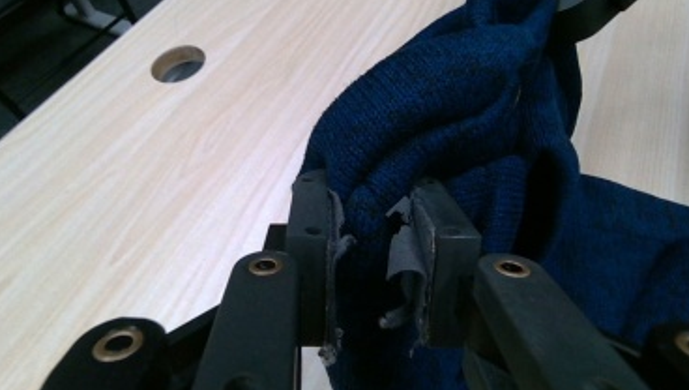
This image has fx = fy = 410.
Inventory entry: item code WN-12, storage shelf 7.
Which is nearer to the camera, would you say: the sweater at (495, 107) or point (472, 295)?
point (472, 295)
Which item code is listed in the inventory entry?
The item code is WN-12.
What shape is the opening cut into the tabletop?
It is round.
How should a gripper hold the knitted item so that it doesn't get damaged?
Grip a thick fold gently and lift slowly, so the knit doesn't snag or stretch.
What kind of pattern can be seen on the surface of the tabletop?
It has a pale wood-grain pattern.
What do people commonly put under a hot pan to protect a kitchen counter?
They commonly use a trivet.
